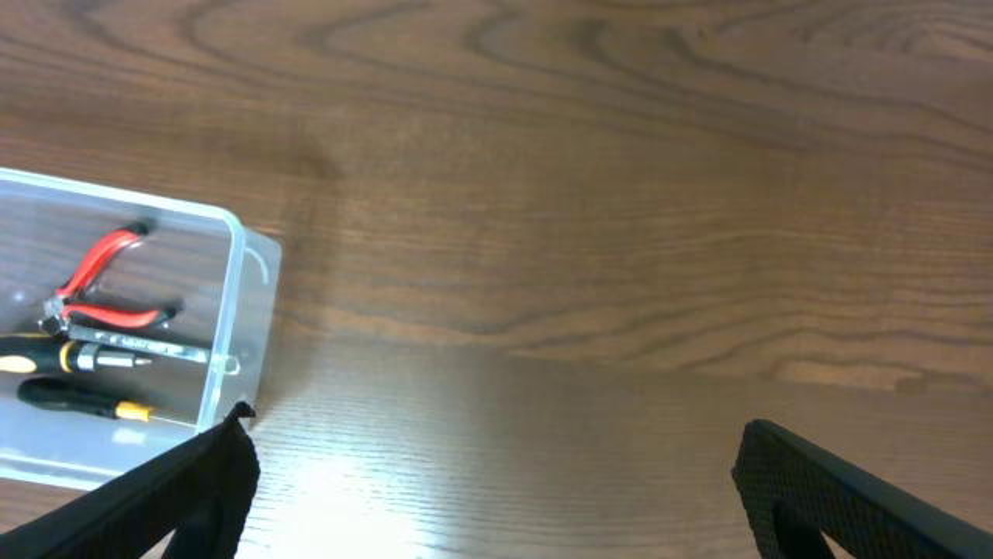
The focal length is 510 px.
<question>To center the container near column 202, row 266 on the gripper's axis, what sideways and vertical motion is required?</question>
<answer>24.0 centimeters left, then 9.1 centimeters down.</answer>
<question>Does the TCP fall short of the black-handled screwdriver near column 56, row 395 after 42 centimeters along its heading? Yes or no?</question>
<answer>No.</answer>
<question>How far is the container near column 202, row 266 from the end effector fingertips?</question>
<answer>39.9 centimeters.</answer>
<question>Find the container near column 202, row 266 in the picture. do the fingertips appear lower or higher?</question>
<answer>Lower.</answer>
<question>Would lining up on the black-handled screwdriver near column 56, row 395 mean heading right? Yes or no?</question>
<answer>No.</answer>
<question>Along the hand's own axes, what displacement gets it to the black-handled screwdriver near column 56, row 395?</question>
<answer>33.8 centimeters left, then 17.2 centimeters down, then 23.9 centimeters forward.</answer>
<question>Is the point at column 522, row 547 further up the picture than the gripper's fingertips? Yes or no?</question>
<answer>No.</answer>
